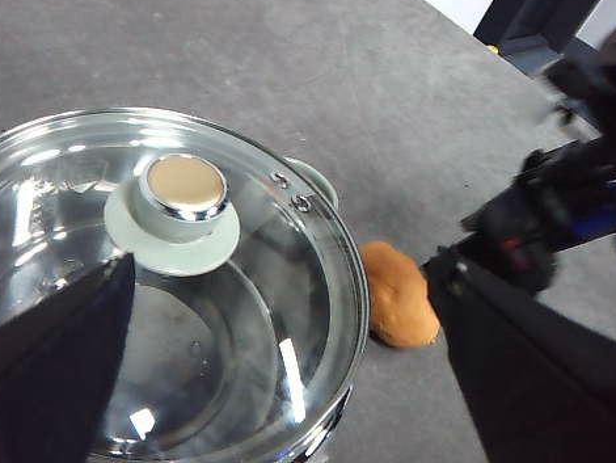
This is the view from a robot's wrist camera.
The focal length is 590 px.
Operator: What horizontal-and-vertical displacement aligns the gripper with the potato seen at (399, 294)? In inches, please. Answer in JSON. Positive means right and down.
Robot: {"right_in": 3.7, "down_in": 8.2}
Operator: Find the left/right offset of the knob seen at (176, 207) relative to the tips of the gripper. In inches, please. Answer in JSON. Positive means right.
Robot: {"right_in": -2.0}
Operator: How much reach is still needed along the approach axis to get level with the potato seen at (399, 294)? In inches, please. Answer in JSON.
Robot: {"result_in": 11.6}
Operator: How far away along the pointing direction is the knob seen at (176, 207) from the gripper fingertips? In inches, please. Answer in JSON.
Robot: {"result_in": 5.6}
